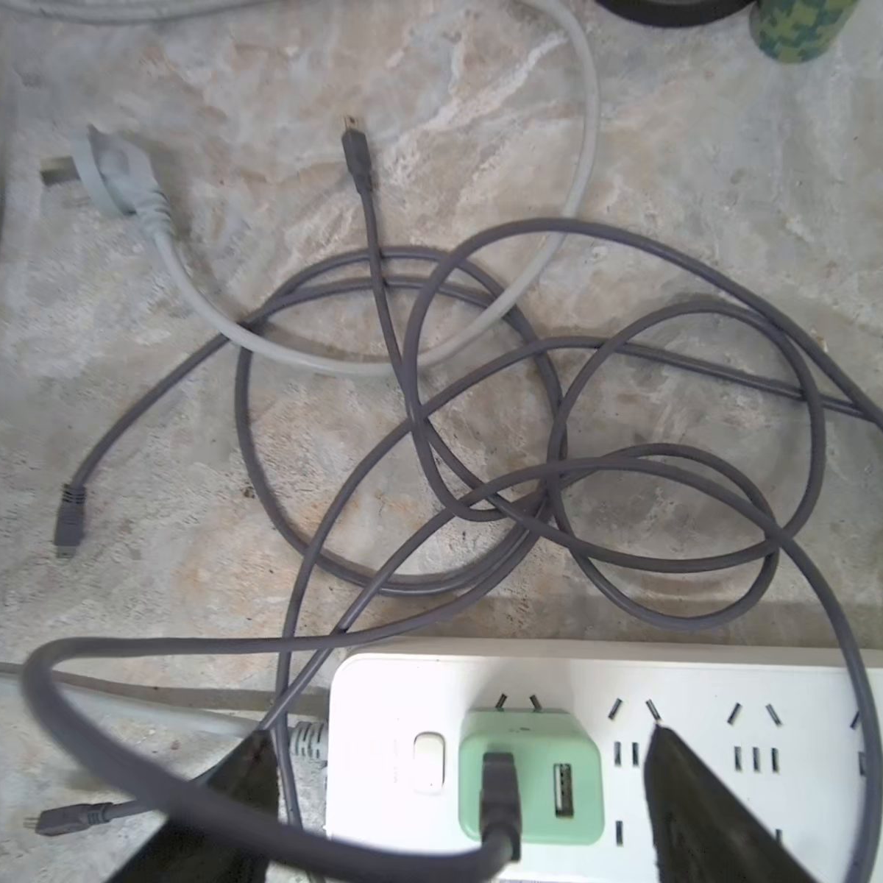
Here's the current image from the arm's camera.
(1) If I'm looking into the lens and want the white power strip located at (758, 706) moved next to the green charger block located at (552, 749), do I move it to my right or left?
Solution: right
(2) If the green charger block located at (552, 749) were nudged slightly to the right from the camera's view, would the green charger block located at (552, 749) and the white power strip located at (758, 706) end up further apart or closer together?
Solution: closer together
